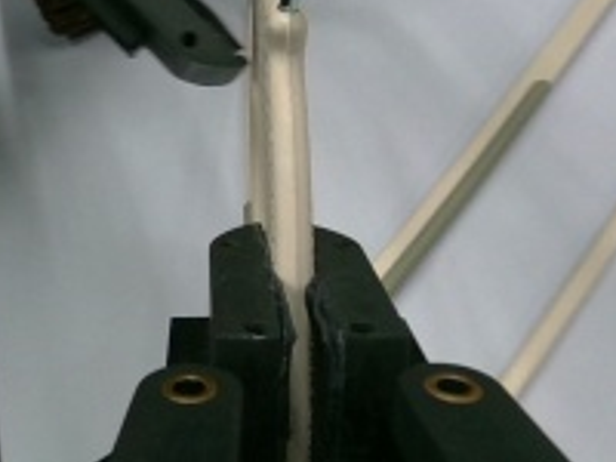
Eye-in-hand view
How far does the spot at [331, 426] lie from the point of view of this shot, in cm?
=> 8.5 cm from the camera.
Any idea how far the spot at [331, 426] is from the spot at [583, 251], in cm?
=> roughly 17.1 cm
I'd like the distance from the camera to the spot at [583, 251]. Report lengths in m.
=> Roughly 0.232 m from the viewpoint.
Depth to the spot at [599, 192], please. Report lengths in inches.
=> Approximately 9.6 in.
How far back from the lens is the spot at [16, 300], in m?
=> It's about 0.257 m away.
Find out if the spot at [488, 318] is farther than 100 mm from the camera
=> Yes.
